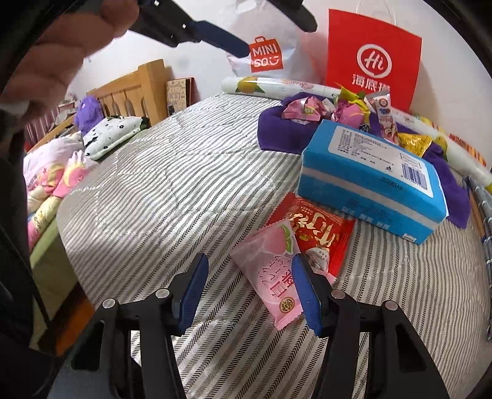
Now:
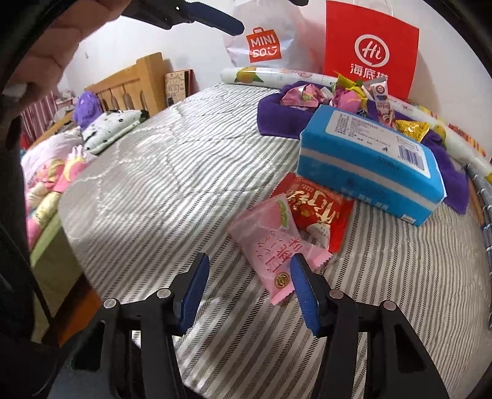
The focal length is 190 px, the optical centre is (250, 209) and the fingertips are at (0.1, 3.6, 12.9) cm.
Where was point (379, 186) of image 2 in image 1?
[381, 206]
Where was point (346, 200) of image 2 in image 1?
[347, 221]
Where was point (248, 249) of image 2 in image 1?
[252, 274]
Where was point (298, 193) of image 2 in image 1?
[297, 217]
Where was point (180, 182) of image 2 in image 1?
[178, 199]
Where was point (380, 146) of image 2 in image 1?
[383, 165]
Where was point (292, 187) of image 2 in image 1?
[292, 209]
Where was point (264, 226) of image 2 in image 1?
[268, 251]
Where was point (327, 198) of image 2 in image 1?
[326, 220]
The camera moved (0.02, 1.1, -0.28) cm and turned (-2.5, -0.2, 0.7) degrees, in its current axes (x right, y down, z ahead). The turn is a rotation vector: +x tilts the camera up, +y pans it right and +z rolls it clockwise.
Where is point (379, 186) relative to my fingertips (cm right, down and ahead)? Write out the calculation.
Match in image 1: (381, 206)
Lens distortion: too large to triangulate
Depth ≈ 14.7 cm
Right of the camera ≈ 12.1 cm
Down from the camera ≈ -2.1 cm
From the fingertips = (right, down, depth) − fingertips = (12.1, -2.1, 14.7) − (0.1, 3.6, 12.9) = (12.0, -5.7, 1.8) cm
If I closed now, would that point be between the fingertips? no
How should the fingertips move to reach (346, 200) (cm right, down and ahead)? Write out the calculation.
Match in image 1: (347, 221)
Lens distortion: too large to triangulate
Depth ≈ 14.9 cm
Right of the camera ≈ 8.4 cm
Down from the camera ≈ -0.7 cm
From the fingertips = (right, down, depth) − fingertips = (8.4, -0.7, 14.9) − (0.1, 3.6, 12.9) = (8.3, -4.3, 2.0) cm
If I closed now, would that point be between the fingertips? no
